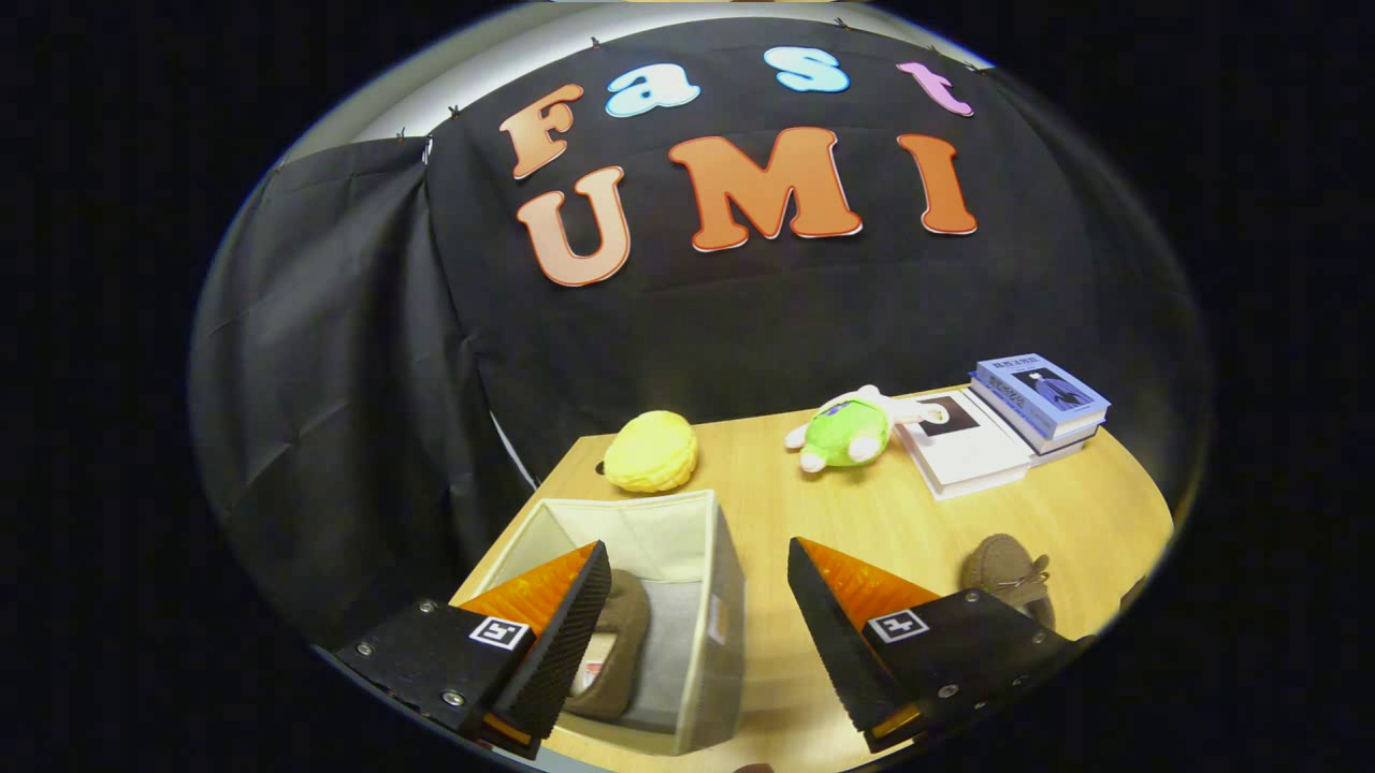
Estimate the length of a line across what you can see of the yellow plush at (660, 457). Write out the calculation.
Physical size ≈ 14.2 cm
Edges: (617, 433), (691, 475)
Size in pixels = √((691 - 617)² + (475 - 433)²) = 85 px
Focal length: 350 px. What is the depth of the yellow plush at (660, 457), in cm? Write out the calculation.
Depth = focal length × physical size / size in pixels = 350 × 14.2 / 85 = 58.5 cm
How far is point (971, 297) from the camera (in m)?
0.60
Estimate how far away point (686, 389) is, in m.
0.86
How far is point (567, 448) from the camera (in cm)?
103.9
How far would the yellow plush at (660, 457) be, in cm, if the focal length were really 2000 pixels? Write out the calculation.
Depth = focal length × physical size / size in pixels = 2000 × 14.2 / 85 = 334.1 cm
